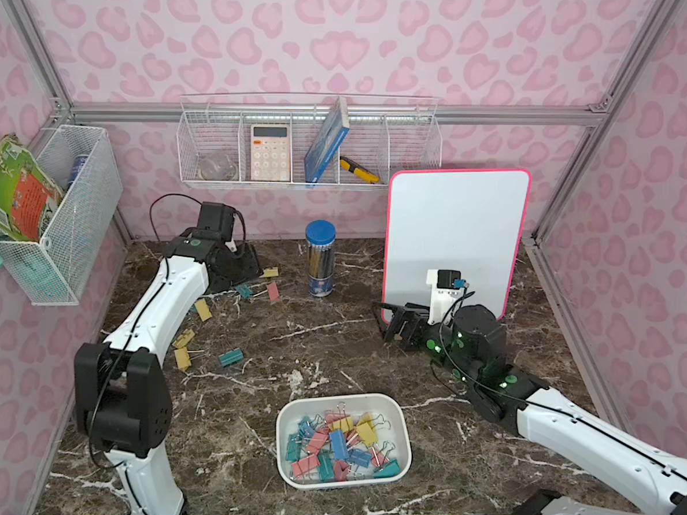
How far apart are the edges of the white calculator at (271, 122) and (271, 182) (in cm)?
13.1
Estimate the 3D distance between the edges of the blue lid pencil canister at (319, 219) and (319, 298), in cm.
21.8
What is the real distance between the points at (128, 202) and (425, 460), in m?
0.97
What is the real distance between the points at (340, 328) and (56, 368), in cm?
64.6
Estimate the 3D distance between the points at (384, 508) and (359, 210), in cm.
73.8
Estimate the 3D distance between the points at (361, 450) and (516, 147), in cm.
80.3
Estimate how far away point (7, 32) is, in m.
0.80
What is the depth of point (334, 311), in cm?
106.9
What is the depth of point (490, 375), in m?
0.61
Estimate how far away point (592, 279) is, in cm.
106.8
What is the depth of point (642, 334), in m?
0.91
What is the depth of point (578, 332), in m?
1.07
